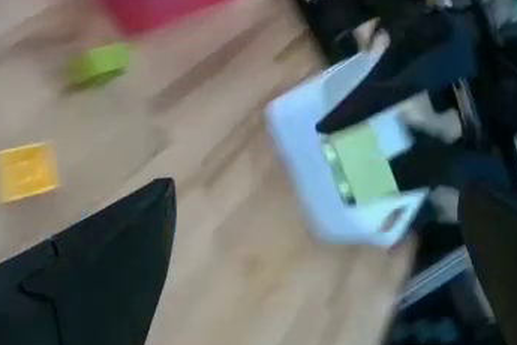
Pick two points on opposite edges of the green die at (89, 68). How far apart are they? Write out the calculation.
Actual size ≈ 4.7 cm
Edges: (68, 73), (128, 59)
Apparent size = √((128 - 68)² + (73 - 59)²) = 62 px
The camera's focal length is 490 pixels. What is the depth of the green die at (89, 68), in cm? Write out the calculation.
Distance from the camera = focal length × actual size / apparent size = 490 × 4.7 / 62 = 37.1 cm
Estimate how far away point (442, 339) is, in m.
0.787
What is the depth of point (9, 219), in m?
0.314
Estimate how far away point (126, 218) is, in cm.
8.3
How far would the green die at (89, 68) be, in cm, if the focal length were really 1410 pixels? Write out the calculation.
Distance from the camera = focal length × actual size / apparent size = 1410 × 4.7 / 62 = 106.9 cm
